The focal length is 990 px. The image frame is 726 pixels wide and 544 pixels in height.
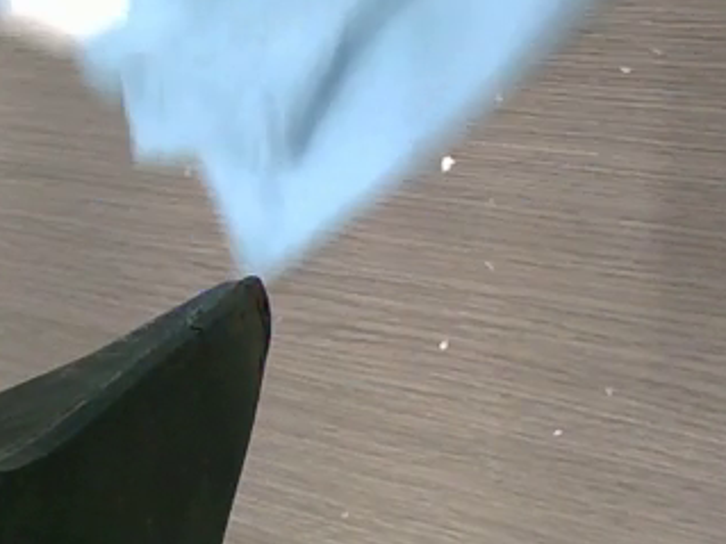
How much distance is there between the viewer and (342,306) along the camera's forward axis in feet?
1.194

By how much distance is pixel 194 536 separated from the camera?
5.13 inches

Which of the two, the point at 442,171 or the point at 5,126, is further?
the point at 5,126

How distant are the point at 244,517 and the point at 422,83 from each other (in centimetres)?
18.3

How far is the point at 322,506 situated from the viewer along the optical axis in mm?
379

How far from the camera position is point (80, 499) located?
100 millimetres

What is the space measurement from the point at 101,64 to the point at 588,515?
0.250m

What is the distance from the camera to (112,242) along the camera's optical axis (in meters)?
0.422

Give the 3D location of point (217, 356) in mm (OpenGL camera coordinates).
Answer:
(-18, -11, -135)

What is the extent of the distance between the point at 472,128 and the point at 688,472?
13.1 cm

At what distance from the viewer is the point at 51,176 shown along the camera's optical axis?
438 mm

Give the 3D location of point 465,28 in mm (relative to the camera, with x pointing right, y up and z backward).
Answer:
(34, 80, -318)

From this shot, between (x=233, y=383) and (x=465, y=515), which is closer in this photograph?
(x=233, y=383)

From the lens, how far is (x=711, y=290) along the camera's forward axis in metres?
0.288

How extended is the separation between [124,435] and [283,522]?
0.292m

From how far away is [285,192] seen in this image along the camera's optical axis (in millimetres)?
370

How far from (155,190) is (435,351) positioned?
0.136 metres

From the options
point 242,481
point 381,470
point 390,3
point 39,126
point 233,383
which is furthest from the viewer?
point 39,126

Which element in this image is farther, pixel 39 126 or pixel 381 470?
pixel 39 126

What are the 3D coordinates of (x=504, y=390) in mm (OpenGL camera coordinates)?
(48, -40, -331)

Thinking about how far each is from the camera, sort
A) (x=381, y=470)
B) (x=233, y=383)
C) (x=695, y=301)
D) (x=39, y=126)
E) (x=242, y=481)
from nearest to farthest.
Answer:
(x=233, y=383) < (x=695, y=301) < (x=381, y=470) < (x=242, y=481) < (x=39, y=126)

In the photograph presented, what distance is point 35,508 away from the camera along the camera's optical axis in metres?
0.091

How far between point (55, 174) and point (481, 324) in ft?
0.667
